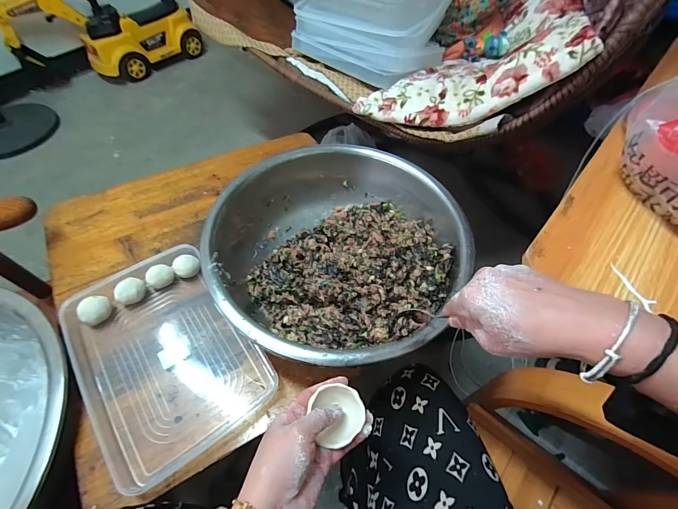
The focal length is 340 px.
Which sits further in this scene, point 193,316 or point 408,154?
point 408,154

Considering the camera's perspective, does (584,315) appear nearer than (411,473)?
Yes

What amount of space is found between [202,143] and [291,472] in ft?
5.142

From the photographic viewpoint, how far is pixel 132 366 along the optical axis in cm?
48.9

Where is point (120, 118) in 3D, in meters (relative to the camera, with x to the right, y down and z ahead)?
(-0.992, -0.617, 1.525)

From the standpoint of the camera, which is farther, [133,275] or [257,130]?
[257,130]

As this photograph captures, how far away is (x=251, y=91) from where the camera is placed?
5.641 feet

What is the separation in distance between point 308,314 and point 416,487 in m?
0.266

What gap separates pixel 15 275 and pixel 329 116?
4.400 feet

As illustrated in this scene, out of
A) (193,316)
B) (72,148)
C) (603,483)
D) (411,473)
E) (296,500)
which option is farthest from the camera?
(72,148)

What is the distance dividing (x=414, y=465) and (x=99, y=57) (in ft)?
6.725

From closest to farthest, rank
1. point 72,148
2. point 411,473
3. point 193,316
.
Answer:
1. point 411,473
2. point 193,316
3. point 72,148

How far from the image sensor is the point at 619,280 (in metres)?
0.391

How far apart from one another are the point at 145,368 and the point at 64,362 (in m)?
0.097

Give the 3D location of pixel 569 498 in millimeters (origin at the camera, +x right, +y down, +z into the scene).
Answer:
(363, 384, 529)

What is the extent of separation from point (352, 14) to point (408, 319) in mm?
739

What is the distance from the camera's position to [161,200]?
2.189 ft

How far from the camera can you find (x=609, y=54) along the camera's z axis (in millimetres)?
505

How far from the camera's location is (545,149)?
1337 mm

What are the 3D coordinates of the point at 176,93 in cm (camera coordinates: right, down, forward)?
(-81.5, -80.9, 168.1)

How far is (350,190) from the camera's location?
644 millimetres

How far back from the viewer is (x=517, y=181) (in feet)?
4.659

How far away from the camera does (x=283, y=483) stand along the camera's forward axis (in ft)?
0.900
